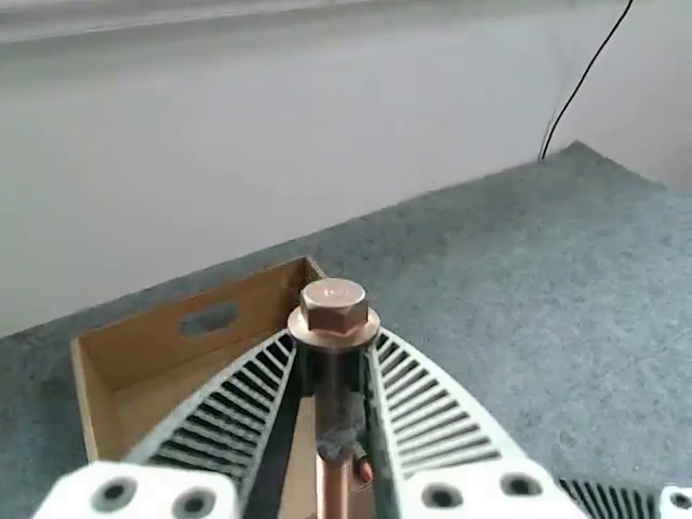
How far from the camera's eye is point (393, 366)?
0.338 ft

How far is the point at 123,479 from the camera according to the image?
0.072m

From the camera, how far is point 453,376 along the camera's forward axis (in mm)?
388

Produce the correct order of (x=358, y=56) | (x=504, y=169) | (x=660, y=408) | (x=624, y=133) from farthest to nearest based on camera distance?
(x=624, y=133)
(x=504, y=169)
(x=358, y=56)
(x=660, y=408)

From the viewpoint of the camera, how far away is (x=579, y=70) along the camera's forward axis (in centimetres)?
64.8

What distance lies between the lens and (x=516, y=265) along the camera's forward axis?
0.508 metres

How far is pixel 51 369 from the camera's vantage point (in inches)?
16.07

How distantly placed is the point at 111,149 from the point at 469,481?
1.290 feet

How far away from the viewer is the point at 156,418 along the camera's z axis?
0.353m

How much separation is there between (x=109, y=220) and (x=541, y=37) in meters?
0.515

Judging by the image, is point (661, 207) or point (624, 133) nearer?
point (661, 207)

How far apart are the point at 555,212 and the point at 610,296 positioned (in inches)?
6.06

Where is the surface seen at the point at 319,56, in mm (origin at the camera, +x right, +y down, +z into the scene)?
(-24, -183, 441)

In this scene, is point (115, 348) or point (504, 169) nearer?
point (115, 348)

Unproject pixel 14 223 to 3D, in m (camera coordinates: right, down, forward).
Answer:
(-0.255, -0.028, 0.377)

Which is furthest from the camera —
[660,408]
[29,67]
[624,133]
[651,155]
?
[651,155]

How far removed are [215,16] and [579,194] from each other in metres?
0.479

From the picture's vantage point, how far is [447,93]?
546mm

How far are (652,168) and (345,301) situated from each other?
996 mm

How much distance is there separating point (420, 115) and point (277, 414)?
1.621 feet

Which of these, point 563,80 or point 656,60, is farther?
point 656,60

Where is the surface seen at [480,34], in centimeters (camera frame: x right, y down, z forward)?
(14.5, -24.2, 52.8)

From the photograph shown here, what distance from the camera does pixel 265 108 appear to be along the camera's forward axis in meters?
0.439
